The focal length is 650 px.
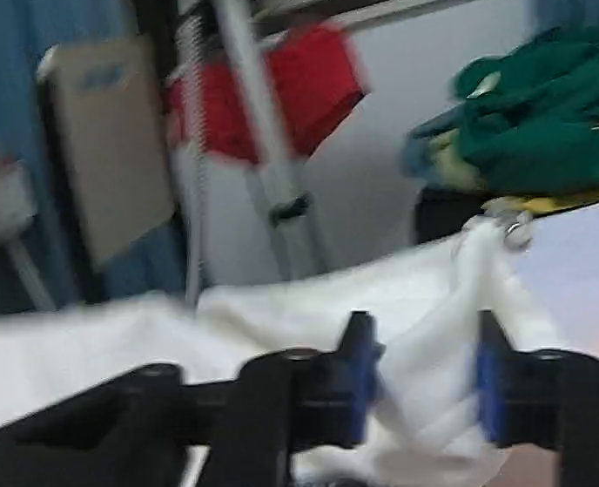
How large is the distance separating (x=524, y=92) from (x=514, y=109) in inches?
1.48

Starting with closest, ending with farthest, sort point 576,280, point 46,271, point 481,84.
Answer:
point 576,280 < point 481,84 < point 46,271

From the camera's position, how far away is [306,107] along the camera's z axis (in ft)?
4.151

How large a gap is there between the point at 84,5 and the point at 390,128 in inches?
37.93

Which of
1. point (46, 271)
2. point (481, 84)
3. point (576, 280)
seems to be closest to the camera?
point (576, 280)

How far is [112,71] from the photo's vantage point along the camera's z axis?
1.091m

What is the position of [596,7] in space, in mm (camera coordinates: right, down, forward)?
(677, -545, 1319)

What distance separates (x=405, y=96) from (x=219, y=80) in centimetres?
56.2

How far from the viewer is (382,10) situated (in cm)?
156.0

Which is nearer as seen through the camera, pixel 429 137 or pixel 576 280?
pixel 576 280

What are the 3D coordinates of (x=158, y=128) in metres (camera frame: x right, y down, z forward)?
(-0.284, -0.220, 1.255)

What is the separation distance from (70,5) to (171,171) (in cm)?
82.8

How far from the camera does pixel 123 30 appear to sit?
1.792m

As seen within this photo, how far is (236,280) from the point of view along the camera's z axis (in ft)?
6.417

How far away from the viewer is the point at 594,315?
334mm

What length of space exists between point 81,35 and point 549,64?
4.321 feet

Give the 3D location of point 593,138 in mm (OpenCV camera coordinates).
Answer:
(482, -169, 984)

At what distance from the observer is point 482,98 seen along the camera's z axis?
1.171 meters

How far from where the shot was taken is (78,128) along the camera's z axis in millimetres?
995

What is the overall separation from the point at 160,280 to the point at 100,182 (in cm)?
93.0

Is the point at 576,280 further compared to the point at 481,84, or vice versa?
the point at 481,84

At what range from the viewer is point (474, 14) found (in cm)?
149.3
